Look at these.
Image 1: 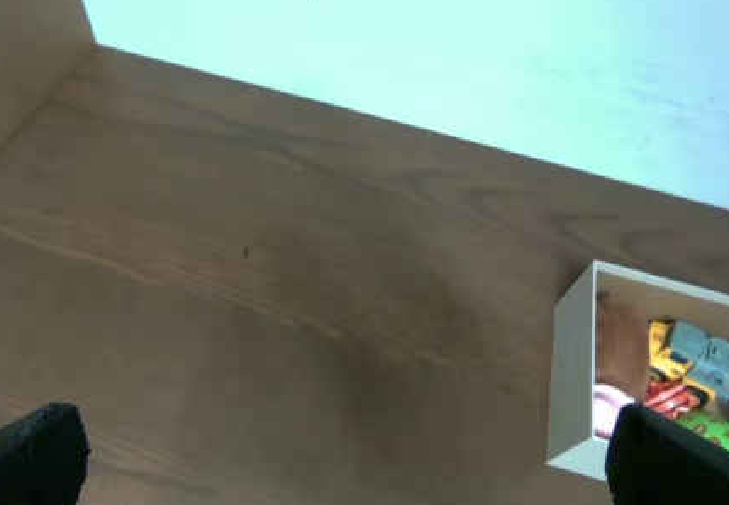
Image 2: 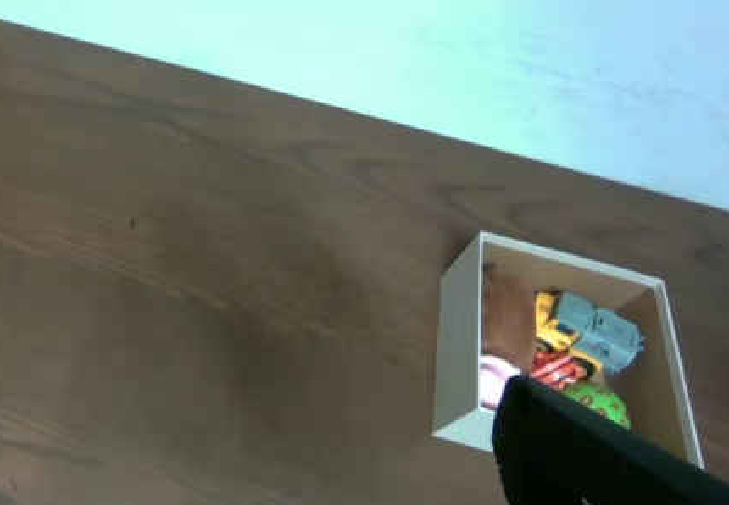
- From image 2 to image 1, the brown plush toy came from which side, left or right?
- Left
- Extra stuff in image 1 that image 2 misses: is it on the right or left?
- Left
